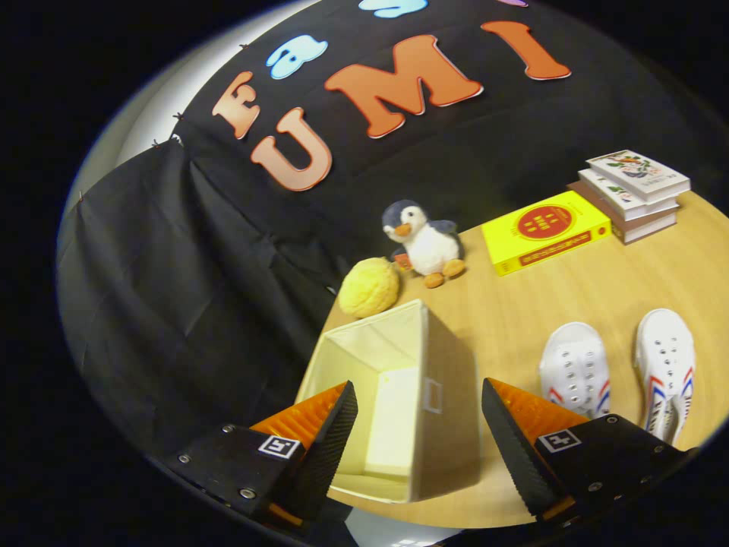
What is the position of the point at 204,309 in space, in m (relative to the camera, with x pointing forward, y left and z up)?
(0.839, 0.650, -0.150)

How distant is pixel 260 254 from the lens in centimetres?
106.3

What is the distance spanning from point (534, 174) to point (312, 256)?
0.937 meters

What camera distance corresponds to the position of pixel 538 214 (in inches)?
17.57

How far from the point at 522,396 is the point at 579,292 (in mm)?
329

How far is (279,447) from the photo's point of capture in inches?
2.59

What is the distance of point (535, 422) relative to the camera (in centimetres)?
6.8

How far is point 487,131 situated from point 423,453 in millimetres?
773

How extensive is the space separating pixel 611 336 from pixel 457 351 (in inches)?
8.83

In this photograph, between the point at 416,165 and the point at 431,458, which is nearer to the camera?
the point at 431,458

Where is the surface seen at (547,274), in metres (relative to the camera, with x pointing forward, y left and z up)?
(0.361, -0.327, 0.001)

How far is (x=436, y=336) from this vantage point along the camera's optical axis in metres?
0.258

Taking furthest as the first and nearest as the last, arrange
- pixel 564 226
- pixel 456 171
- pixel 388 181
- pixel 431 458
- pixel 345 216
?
pixel 345 216, pixel 388 181, pixel 456 171, pixel 564 226, pixel 431 458

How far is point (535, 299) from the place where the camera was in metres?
0.341

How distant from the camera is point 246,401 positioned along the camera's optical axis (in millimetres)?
809

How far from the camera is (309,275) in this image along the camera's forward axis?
3.760 ft

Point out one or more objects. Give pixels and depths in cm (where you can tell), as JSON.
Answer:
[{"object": "table", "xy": [711, 273]}, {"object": "open box", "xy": [407, 380], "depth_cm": 38.4}]

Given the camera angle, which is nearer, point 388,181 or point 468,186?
point 468,186
